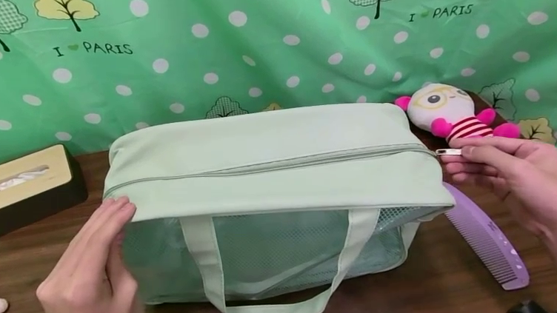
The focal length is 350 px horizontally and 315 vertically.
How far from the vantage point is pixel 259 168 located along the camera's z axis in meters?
0.346

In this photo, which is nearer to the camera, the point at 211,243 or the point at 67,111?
the point at 211,243

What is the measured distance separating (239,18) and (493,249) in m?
0.518

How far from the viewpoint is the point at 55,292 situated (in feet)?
0.819

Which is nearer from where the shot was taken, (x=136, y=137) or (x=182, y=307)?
(x=136, y=137)

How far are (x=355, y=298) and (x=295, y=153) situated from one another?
260 millimetres

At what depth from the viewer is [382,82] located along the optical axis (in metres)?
0.722

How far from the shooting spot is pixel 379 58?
0.663 metres

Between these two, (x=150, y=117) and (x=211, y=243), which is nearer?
(x=211, y=243)

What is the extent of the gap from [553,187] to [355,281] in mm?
279

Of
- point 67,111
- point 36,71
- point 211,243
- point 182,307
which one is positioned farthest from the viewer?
point 67,111

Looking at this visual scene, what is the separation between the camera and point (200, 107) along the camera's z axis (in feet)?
2.189

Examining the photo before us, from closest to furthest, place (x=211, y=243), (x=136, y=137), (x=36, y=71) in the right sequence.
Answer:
1. (x=211, y=243)
2. (x=136, y=137)
3. (x=36, y=71)

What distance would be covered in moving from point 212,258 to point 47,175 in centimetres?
42.6

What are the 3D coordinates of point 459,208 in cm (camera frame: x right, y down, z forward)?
(28.5, 9.1, 55.5)

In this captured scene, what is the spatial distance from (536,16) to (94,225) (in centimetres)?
68.8

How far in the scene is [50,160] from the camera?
0.599 meters

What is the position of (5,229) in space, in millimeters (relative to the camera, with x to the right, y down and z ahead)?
(-455, 135, 570)

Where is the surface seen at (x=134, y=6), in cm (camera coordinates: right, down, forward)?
(-20.6, -23.9, 47.9)

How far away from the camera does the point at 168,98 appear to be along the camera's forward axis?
2.037 ft

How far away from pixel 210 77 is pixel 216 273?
0.410 meters

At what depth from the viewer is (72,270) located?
0.254 metres

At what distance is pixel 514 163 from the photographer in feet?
0.993
